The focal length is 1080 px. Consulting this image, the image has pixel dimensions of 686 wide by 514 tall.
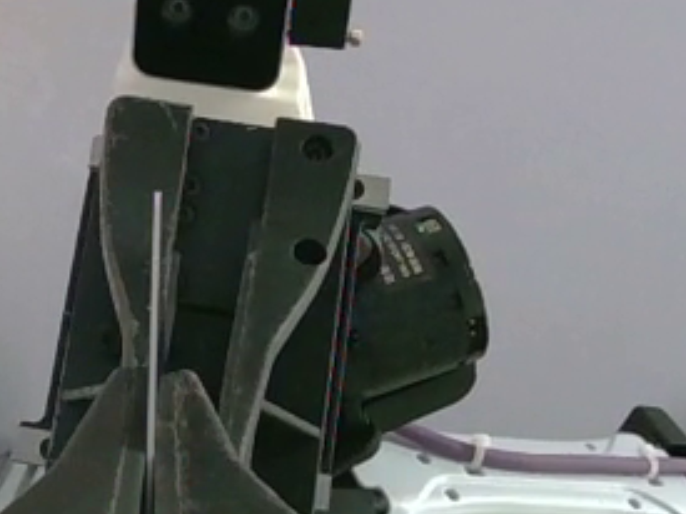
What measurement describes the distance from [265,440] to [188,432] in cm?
13.6

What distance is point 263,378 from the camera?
0.702ft

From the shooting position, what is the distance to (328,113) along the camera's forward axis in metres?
0.719

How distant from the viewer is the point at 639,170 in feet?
2.460

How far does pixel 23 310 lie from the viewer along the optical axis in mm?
726

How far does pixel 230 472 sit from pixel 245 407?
106 mm

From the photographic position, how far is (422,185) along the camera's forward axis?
73.6 cm

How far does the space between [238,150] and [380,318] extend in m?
0.099

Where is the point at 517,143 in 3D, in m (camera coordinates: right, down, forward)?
(0.111, -0.075, 0.737)

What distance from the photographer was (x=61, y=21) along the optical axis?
2.277ft

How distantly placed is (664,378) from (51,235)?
436 mm

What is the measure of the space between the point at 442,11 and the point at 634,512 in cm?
36.7

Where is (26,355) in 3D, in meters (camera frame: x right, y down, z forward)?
(-0.224, 0.070, 0.733)

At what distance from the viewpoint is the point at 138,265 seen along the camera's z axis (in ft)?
0.773

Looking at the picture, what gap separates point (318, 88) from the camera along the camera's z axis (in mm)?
714

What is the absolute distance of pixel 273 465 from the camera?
24.9cm

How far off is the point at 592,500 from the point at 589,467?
0.022m

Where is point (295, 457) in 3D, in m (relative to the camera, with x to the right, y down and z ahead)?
(-0.012, 0.047, 0.252)
